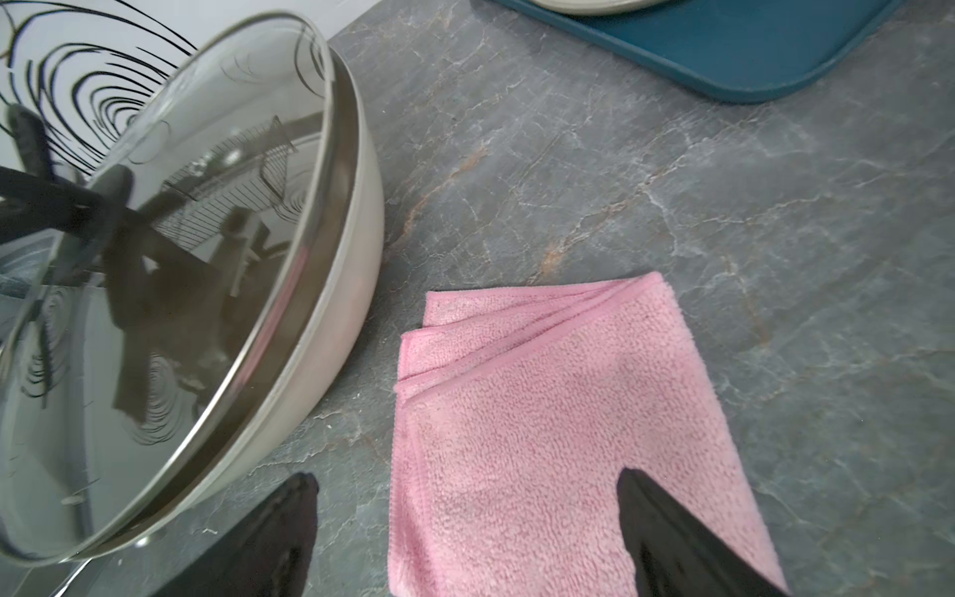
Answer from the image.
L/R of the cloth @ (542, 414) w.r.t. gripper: right
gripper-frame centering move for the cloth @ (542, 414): 1.4 inches to the right, 1.3 inches down
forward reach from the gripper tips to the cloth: 2.3 inches
